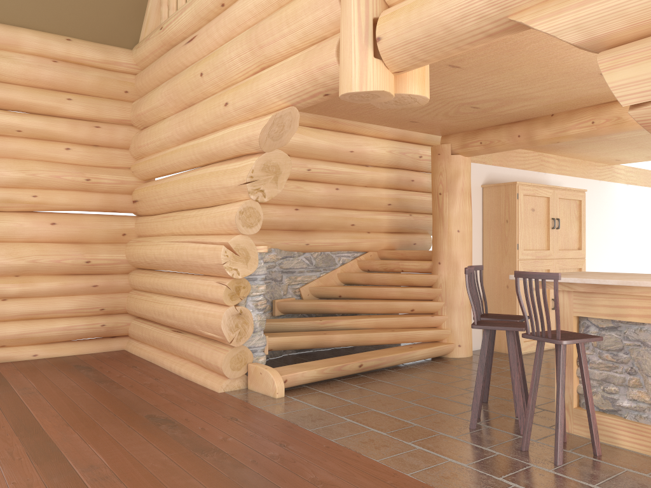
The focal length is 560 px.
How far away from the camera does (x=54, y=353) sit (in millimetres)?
7652

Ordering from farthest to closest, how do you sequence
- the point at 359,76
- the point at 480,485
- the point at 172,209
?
the point at 172,209, the point at 359,76, the point at 480,485

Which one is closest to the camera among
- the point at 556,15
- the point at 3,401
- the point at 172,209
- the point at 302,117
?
the point at 556,15

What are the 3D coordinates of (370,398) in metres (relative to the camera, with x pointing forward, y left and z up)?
(5.58, -0.44, -1.53)

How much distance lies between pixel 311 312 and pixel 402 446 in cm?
354

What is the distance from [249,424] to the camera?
15.5 feet

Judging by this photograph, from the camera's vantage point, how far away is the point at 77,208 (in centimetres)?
792

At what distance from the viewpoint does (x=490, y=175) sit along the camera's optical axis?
8400mm

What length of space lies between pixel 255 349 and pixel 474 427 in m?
2.47

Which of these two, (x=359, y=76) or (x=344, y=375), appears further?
(x=344, y=375)

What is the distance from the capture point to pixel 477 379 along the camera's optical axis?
15.2 ft

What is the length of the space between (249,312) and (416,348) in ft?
8.01

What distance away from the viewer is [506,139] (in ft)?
22.9

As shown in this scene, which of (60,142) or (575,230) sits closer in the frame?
(60,142)

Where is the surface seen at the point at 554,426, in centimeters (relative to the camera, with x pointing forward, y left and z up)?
(471, -191, -152)

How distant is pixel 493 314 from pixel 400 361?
1.85 meters

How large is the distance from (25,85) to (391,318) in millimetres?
5756

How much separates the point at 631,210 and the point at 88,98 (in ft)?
32.5

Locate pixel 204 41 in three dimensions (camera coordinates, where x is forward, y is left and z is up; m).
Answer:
(6.35, 1.36, 2.28)

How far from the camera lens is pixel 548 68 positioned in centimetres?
488

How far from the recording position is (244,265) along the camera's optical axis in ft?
19.3

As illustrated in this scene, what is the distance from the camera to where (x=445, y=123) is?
703 cm
